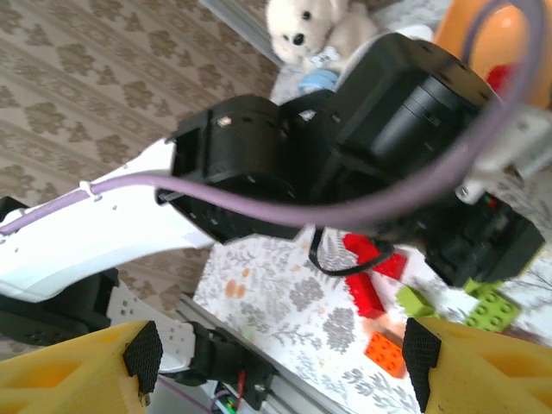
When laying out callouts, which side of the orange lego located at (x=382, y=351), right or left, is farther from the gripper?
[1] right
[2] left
[1]
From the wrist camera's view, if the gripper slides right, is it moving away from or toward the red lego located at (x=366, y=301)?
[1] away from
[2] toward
[2]
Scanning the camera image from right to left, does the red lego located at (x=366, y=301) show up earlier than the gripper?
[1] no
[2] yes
[2]
